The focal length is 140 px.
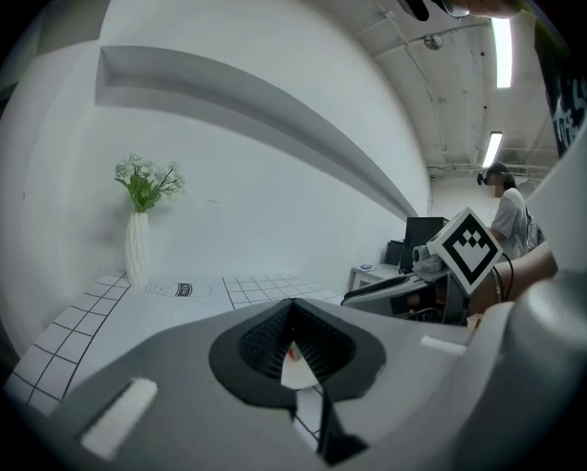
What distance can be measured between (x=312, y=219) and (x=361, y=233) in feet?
1.832

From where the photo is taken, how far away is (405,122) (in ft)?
4.679

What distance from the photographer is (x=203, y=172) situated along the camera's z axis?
436mm

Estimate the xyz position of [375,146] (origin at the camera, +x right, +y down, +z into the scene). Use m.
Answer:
(0.553, -0.597, 0.802)

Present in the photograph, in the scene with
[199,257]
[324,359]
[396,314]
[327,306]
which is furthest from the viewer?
[199,257]

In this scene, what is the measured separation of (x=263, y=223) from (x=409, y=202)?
1.796m

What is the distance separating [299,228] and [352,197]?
0.503 m

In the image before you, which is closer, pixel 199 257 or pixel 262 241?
pixel 199 257

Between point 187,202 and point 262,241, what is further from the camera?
point 262,241

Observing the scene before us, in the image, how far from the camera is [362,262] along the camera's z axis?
1164 millimetres

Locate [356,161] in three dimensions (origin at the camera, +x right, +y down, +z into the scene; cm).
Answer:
(41.2, -48.8, 83.9)

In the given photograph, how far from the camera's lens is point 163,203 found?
1.232 ft

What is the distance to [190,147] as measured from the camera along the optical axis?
393mm

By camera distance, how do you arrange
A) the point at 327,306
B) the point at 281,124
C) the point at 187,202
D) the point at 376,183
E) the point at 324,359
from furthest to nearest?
1. the point at 376,183
2. the point at 281,124
3. the point at 187,202
4. the point at 327,306
5. the point at 324,359

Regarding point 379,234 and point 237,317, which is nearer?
point 237,317

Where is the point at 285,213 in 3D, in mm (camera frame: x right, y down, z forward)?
(-38, -99, 656)

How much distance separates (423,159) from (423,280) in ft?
12.686

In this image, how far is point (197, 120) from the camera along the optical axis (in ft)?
1.245

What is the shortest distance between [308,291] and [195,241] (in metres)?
0.455

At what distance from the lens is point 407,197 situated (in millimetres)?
1381

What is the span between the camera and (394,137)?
3.475 feet

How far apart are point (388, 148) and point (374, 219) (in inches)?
24.80

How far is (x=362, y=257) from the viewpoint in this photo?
1.151 meters
